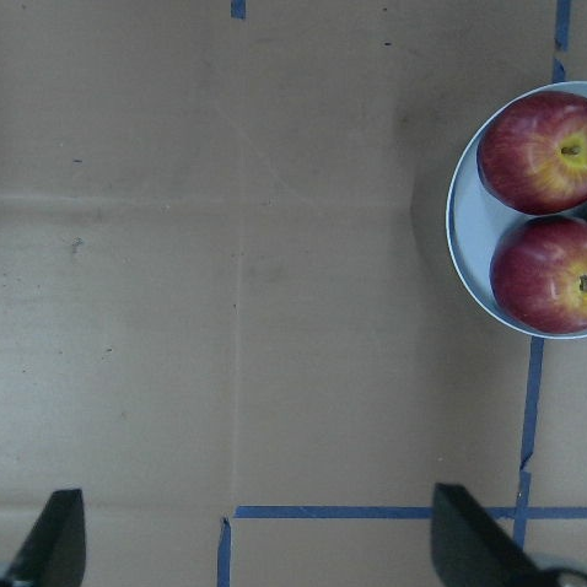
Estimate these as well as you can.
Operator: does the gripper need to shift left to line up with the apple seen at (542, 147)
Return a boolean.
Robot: false
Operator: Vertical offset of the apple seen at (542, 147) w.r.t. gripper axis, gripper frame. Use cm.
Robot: 12.9 up
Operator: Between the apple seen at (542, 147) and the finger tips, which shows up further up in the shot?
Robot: the apple seen at (542, 147)
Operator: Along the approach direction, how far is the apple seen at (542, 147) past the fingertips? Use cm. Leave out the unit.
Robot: 20.7
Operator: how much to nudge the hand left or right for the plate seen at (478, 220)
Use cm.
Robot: 18.0 to the right
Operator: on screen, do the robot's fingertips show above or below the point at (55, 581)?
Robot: above
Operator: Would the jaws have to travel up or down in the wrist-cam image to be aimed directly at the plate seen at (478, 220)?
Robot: up
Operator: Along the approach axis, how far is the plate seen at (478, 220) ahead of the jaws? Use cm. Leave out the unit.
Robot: 26.9
